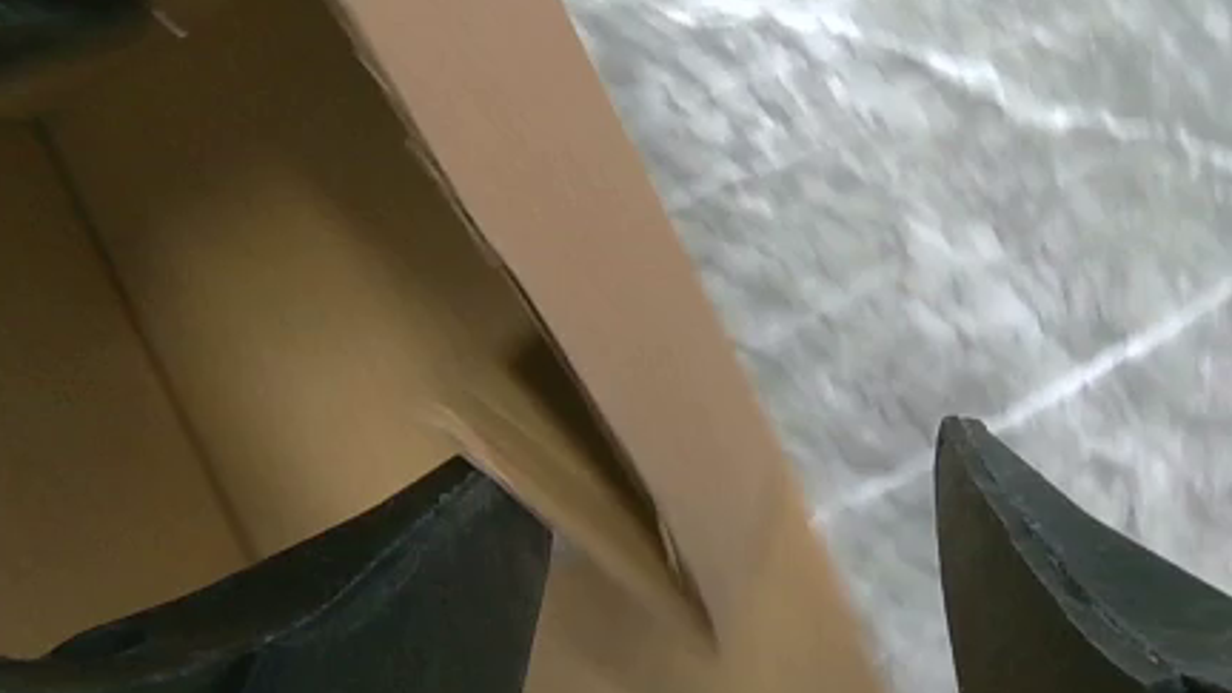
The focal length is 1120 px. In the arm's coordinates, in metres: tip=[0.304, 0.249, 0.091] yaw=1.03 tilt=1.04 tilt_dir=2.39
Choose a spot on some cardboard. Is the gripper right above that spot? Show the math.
Cardboard: at (292, 246)
Where the gripper would land: (721, 443)
Error right in the image ≈ -0.061 m
Error up in the image ≈ 0.032 m
Image right, in the arm's axes = (cos(yaw), sin(yaw)) = (cos(1.03), sin(1.03)) = (0.515, 0.857)
Image up, in the arm's axes = (-sin(yaw), cos(yaw)) = (-0.857, 0.515)
Move = error right × image right + error up × image up = -0.061 × (0.515, 0.857) + 0.032 × (-0.857, 0.515) = (-0.059, -0.036) m
New position = tip + move = (0.304, 0.249) + (-0.059, -0.036) = (0.245, 0.213) m
Distance to move = √((-0.059)² + (-0.036)²) = 0.069 m
Lined up (within 0.02 m)? 0.069 ≥ 0.02, so no
